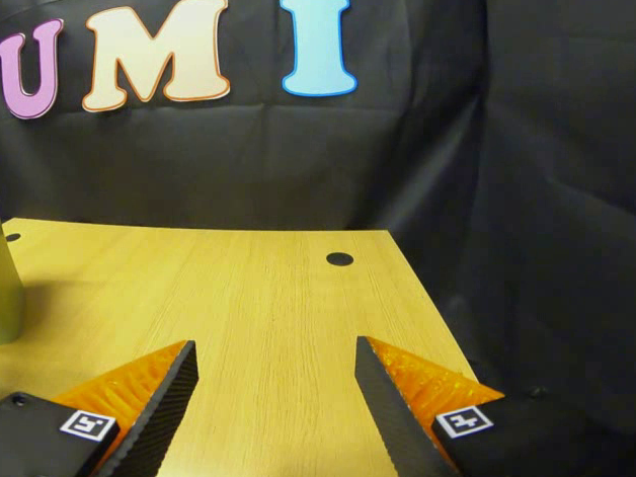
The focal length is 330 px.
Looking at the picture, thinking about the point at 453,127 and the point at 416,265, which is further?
the point at 416,265

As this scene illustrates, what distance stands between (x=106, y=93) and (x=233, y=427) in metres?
0.852

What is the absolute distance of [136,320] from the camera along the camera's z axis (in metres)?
0.471

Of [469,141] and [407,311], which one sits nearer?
[407,311]

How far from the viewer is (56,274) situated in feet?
1.749

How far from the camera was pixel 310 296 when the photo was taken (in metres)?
0.598

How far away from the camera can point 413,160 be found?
0.836 metres

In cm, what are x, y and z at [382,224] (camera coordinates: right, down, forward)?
(18.2, -4.2, 90.0)

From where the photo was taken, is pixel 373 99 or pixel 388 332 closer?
pixel 388 332

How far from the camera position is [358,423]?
13.33 inches

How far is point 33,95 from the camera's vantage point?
1.835ft

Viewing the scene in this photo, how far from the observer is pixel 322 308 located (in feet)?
1.855

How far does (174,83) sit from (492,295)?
1.095 metres

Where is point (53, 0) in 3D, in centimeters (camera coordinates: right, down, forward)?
(-73.8, -75.5, 42.1)

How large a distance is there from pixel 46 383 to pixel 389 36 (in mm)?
1055

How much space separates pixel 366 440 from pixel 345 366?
0.141 metres

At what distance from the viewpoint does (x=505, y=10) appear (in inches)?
21.88
